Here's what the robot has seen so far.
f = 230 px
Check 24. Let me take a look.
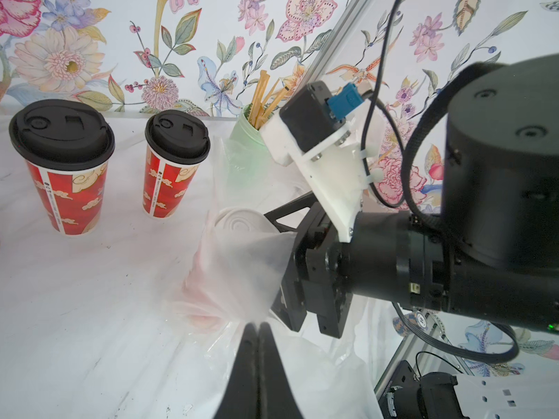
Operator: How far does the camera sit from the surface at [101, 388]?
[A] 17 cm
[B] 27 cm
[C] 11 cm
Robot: B
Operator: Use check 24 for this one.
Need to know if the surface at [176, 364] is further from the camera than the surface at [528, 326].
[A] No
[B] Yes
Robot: B
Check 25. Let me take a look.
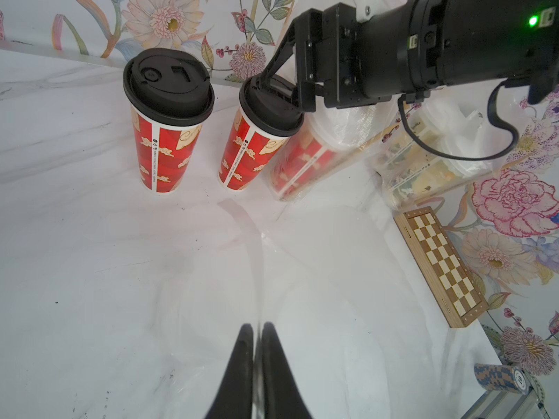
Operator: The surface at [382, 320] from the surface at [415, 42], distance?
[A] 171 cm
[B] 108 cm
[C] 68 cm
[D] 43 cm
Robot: D
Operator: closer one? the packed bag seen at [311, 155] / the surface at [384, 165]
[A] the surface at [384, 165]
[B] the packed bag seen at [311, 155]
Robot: B
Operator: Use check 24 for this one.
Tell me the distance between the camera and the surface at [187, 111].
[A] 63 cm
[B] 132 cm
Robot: A
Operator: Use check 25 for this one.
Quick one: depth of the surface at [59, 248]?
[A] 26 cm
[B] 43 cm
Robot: A
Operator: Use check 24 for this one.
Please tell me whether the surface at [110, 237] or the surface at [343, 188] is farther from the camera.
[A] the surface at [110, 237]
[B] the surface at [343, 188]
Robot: A
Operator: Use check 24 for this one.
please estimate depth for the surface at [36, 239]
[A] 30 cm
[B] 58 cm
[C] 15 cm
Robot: A
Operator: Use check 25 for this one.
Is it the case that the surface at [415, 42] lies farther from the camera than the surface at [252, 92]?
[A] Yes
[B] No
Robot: B
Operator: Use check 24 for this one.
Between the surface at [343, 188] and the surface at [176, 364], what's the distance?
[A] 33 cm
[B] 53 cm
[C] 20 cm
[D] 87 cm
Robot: A
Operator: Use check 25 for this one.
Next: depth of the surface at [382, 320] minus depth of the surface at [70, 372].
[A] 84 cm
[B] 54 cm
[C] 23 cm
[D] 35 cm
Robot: C
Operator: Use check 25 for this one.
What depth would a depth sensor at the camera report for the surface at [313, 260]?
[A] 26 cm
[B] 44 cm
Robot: B
